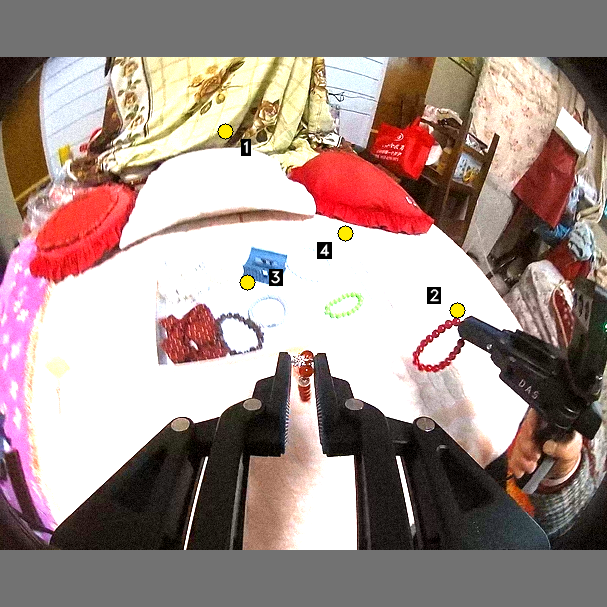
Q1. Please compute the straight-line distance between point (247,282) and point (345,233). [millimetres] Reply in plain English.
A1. Straight line: 255 millimeters.

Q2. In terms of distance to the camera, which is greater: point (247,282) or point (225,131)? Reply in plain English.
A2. Point (225,131) is more distant.

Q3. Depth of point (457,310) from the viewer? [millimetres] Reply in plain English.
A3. Around 401 millimeters.

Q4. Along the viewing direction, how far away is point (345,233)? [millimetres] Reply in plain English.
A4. Approximately 494 millimeters.

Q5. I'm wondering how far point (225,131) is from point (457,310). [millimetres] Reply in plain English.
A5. approx 910 millimeters

